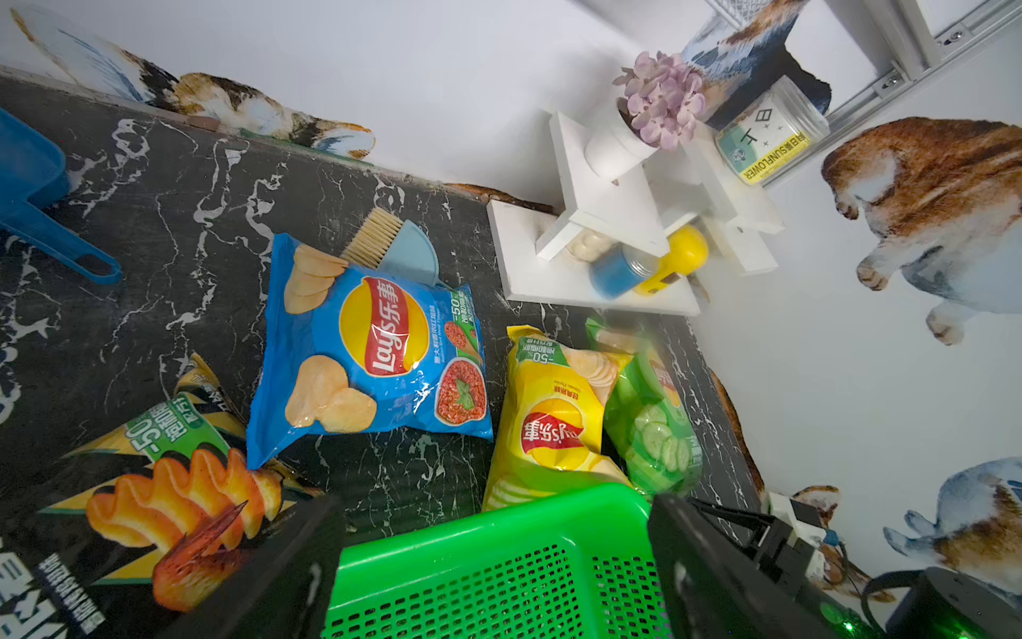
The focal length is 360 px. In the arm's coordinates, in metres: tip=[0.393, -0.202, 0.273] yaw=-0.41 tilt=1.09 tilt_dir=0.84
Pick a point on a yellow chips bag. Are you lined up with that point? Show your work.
Yellow chips bag: at (548, 460)
Going straight down, the gripper lands at: (331, 531)
Error right in the image ≈ 0.169 m
Error up in the image ≈ 0.054 m
Image right, in the arm's axes = (cos(yaw), sin(yaw)) = (cos(-0.41), sin(-0.41)) = (0.917, -0.399)
Image up, in the arm's axes = (-sin(yaw), cos(yaw)) = (0.399, 0.917)
Move = error right × image right + error up × image up = 0.169 × (0.917, -0.399) + 0.054 × (0.399, 0.917) = (0.177, -0.018) m
Goal = tip + move = (0.393, -0.202) + (0.177, -0.018) = (0.570, -0.220) m
Distance to move = √(0.177² + (-0.018)²) = 0.178 m
Lined up (within 0.02 m)? 0.178 ≥ 0.02, so no
